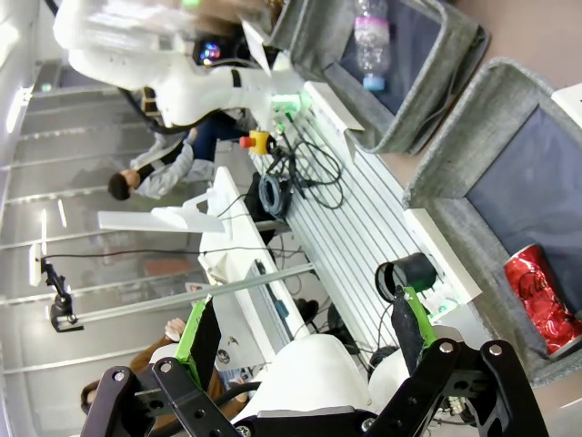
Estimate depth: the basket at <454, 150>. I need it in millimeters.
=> The depth is 354 millimeters.
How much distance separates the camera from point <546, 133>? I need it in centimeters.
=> It's about 29.3 centimeters away.
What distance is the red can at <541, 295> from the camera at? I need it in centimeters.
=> Approximately 28.4 centimeters.
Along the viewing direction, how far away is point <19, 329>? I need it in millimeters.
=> About 1735 millimeters.
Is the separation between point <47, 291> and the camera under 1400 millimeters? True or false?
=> false
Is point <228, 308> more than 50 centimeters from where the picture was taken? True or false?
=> true
